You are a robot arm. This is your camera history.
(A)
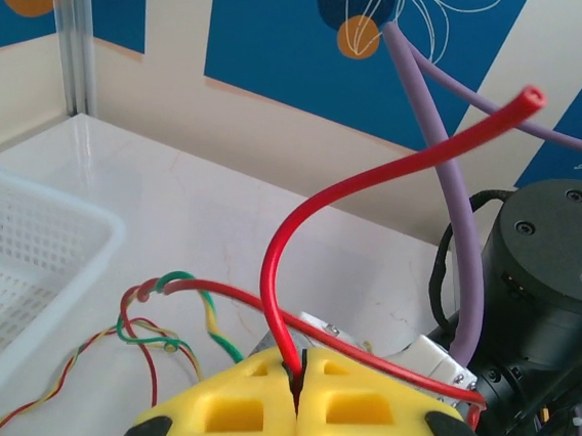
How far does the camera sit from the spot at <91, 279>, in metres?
Roughly 0.344 m
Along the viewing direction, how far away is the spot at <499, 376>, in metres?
Roughly 0.183 m
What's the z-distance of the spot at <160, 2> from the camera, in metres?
Roughly 0.633 m
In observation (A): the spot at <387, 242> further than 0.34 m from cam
Yep
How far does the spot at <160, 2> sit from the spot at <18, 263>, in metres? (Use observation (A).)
Roughly 0.446 m
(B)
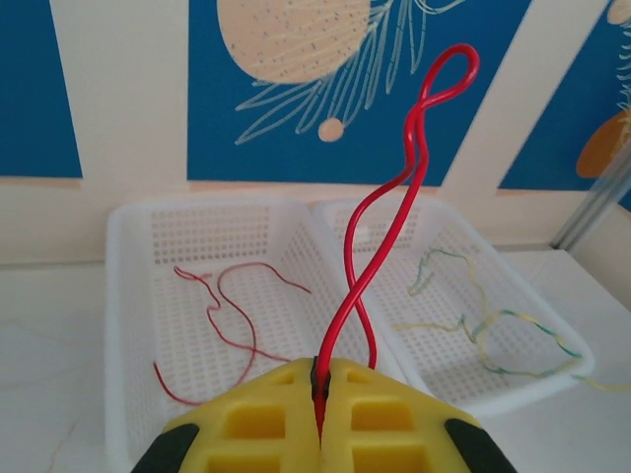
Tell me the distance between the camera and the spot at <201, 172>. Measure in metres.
Roughly 0.521 m
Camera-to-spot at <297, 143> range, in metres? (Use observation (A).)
Roughly 0.700 m
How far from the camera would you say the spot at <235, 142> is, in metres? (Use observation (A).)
Roughly 0.731 m
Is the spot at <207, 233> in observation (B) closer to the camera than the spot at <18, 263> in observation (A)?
Nope
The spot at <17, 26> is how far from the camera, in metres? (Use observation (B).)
Roughly 0.365 m
